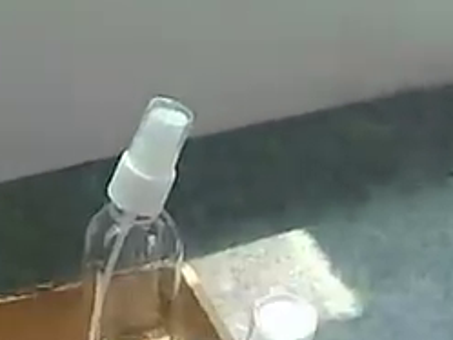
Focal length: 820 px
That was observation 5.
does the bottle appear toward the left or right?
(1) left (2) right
1
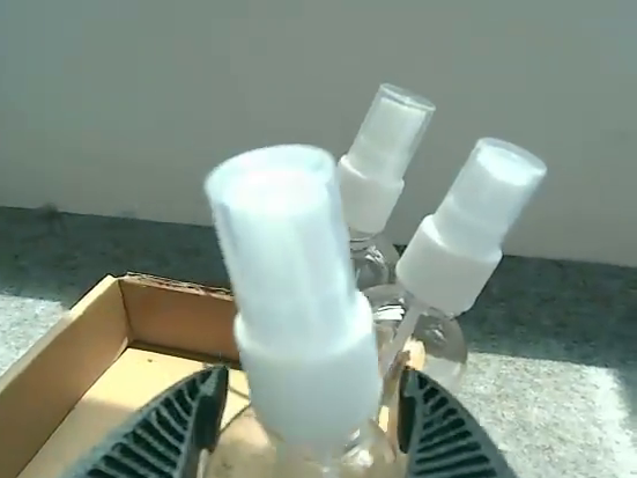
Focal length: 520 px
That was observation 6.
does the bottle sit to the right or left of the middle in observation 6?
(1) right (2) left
1
